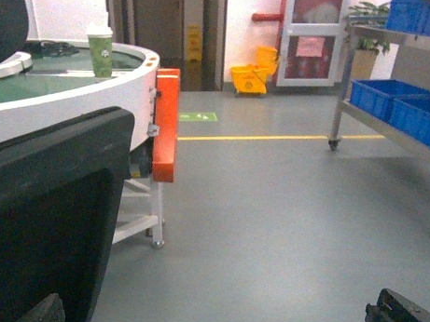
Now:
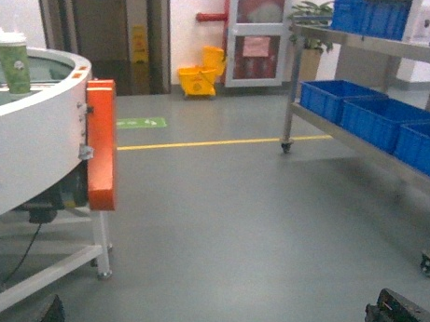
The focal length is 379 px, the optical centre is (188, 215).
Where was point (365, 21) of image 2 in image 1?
[420, 21]
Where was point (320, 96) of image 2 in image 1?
[370, 94]
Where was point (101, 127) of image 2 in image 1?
[166, 110]
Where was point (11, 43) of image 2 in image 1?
[101, 35]
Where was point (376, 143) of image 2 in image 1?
[423, 140]
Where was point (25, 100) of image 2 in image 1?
[109, 82]
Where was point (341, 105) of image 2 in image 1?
[391, 103]
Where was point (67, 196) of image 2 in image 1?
[134, 167]
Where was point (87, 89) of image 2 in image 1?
[157, 76]
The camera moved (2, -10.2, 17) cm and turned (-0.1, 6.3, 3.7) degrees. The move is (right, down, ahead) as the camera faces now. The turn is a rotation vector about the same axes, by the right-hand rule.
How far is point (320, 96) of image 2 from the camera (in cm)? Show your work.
Match in image 1: (370, 94)
Lens distortion: small
Without the rotation = (370, 94) rotated by (0.1, -6.3, -3.7) degrees = (314, 89)
Shift in y = 89 - 96 = -7 px, too small to triangulate
Estimated depth ≈ 237.5 cm
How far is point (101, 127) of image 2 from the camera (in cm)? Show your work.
Match in image 1: (166, 110)
Lens distortion: small
Without the rotation = (166, 110) rotated by (0.1, -6.3, -3.7) degrees = (117, 111)
Shift in x = 117 - 101 = 16 px
Pixels from centre = 117 - 188 = -71 px
Depth = (focal length * move right - pixels from centre * move ahead) / shift = (379 * 2 - (-71) * 17) / 16 = (758 - (-1207)) / 16 = 1965 / 16 = 122.8 cm
